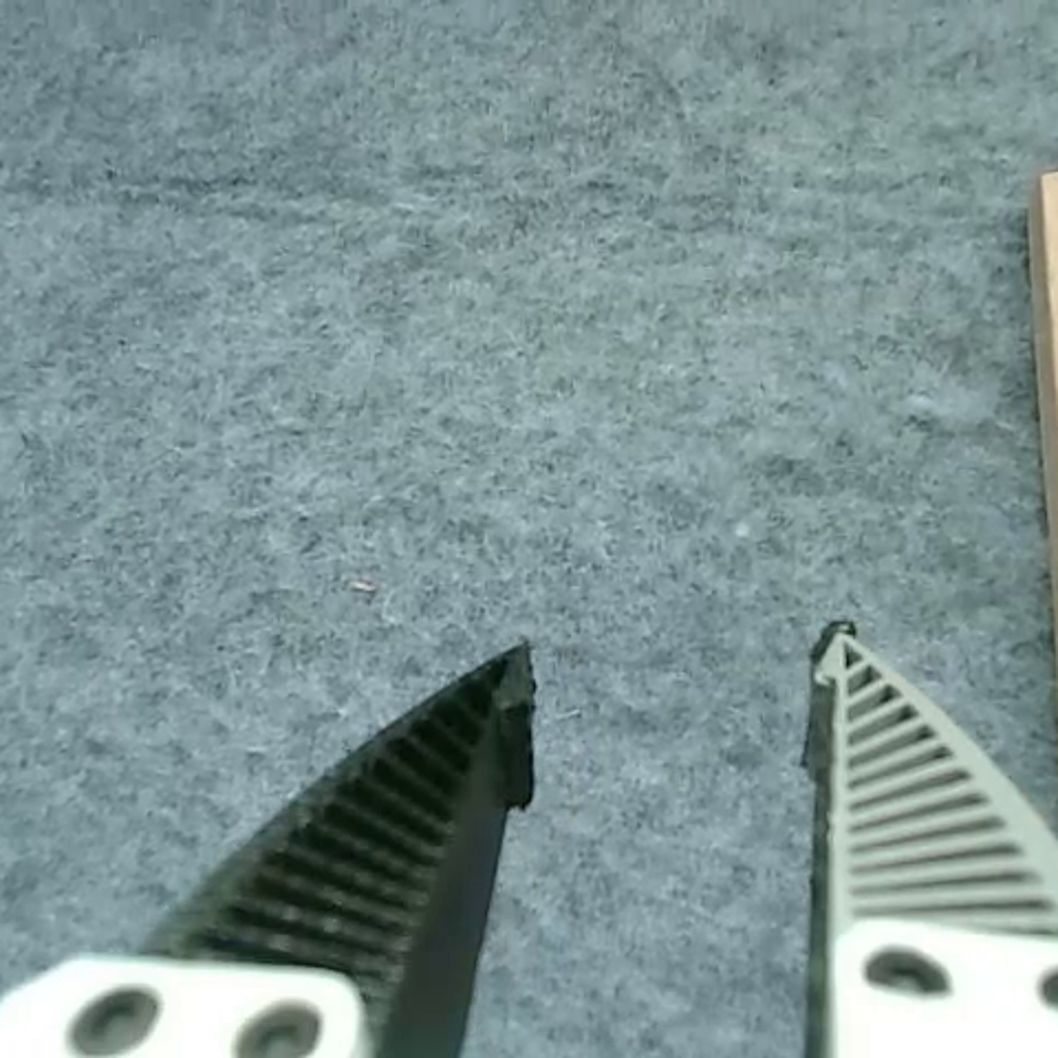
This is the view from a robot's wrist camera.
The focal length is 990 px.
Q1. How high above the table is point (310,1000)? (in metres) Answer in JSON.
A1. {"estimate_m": 0.096}

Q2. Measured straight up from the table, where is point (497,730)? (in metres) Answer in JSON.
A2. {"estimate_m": 0.054}

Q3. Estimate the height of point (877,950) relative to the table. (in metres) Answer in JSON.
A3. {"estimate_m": 0.086}

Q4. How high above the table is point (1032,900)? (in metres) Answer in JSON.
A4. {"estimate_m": 0.079}

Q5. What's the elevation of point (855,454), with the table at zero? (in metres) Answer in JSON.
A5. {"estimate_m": 0.000}

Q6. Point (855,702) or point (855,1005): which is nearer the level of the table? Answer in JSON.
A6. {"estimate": "point (855,702)"}

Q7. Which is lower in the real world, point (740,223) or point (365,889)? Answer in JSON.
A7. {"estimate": "point (740,223)"}

